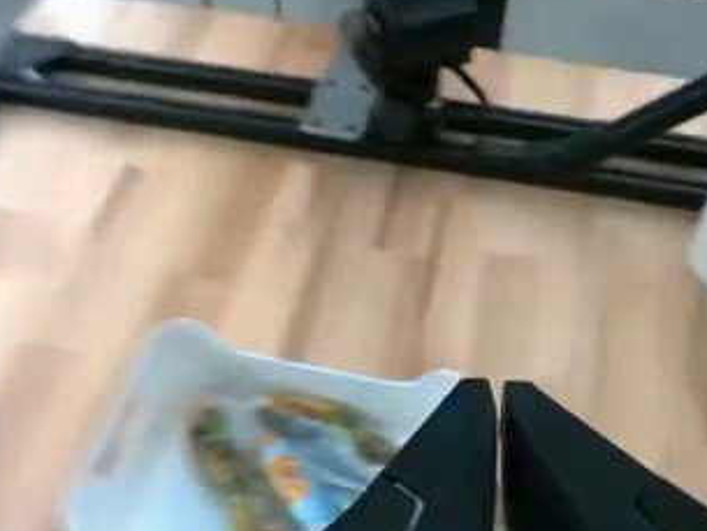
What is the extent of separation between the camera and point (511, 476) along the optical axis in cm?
8.9

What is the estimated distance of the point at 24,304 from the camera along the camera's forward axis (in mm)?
560

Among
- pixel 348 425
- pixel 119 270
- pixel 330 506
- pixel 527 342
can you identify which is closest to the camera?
pixel 330 506

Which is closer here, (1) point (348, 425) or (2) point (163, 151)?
(1) point (348, 425)

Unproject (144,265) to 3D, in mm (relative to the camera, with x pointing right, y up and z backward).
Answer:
(-154, 0, -581)

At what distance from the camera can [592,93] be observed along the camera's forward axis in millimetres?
693

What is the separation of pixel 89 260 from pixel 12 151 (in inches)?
5.82

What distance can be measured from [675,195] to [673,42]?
1.60 metres

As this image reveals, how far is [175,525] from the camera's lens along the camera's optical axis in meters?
0.45

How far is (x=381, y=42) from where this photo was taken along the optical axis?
0.55 meters

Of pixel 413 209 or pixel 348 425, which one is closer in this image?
pixel 348 425

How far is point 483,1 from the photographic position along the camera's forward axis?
2.777 ft

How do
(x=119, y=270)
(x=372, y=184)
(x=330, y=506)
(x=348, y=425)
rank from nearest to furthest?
1. (x=330, y=506)
2. (x=348, y=425)
3. (x=119, y=270)
4. (x=372, y=184)

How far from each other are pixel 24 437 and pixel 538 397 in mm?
470

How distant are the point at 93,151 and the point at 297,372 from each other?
1.029ft

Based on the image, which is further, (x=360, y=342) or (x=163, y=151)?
(x=163, y=151)

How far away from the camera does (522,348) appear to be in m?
0.53

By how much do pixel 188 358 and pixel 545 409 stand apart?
1.283 feet

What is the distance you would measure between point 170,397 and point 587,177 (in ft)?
1.22

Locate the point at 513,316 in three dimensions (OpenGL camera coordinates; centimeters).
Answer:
(11.8, -3.7, -54.2)

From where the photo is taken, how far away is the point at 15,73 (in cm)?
69.7

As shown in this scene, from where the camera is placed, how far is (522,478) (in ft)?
0.27

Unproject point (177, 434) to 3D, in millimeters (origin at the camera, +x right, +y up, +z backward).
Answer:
(-109, -106, -481)
